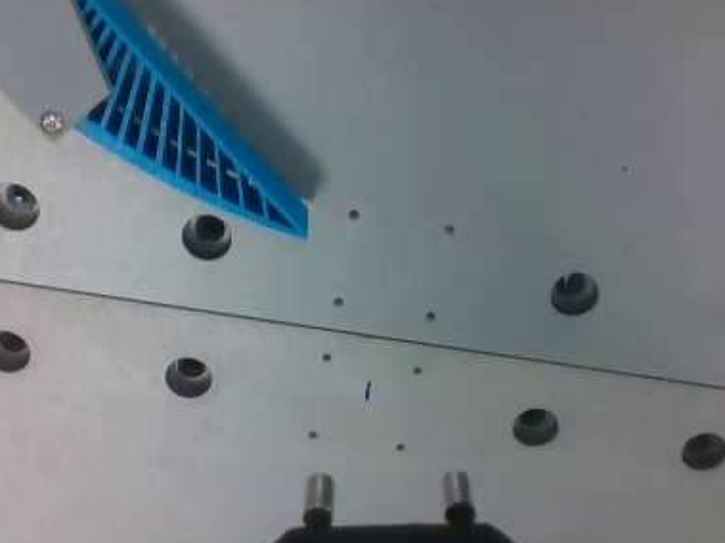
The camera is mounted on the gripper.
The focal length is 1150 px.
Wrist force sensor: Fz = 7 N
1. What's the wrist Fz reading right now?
7 N
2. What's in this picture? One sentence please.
A wrist or gripper camera view of a grey metal surface with holes in it, a slatted part at the upper left and two metal-tipped fingers at the bottom edge.
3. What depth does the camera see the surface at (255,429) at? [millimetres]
469 mm
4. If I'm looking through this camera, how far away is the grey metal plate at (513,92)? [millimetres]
412 mm
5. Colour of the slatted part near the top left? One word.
Blue
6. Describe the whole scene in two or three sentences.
The camera looks onto a grey metal surface split by a thin seam, with large recessed holes and smaller holes on both sides. A slatted, tapering part sits at the upper left next to a flat grey piece with a screw. Two cylindrical metal tips on a dark mount poke in at the bottom edge.
